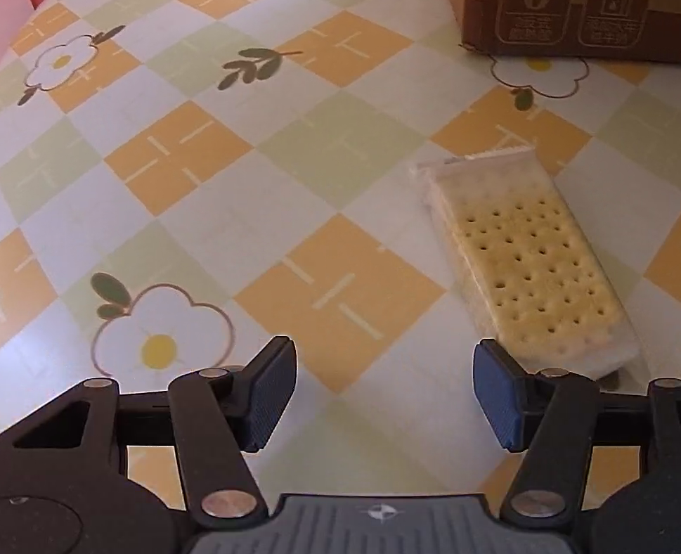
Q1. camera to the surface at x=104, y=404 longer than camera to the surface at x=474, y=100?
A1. no

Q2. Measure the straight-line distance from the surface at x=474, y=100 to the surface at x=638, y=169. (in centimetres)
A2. 8.7

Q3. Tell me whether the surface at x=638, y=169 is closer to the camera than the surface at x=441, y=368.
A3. no

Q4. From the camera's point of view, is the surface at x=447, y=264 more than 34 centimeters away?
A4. no

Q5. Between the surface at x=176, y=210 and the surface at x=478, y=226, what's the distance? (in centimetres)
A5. 12.8

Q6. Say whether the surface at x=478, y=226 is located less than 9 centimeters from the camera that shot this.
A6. no

